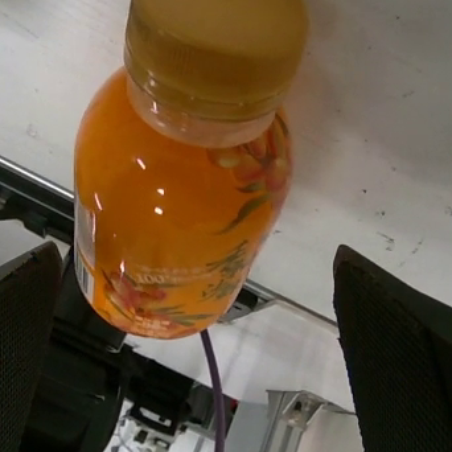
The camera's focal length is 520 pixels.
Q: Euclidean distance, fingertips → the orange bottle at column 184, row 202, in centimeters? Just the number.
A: 2.9
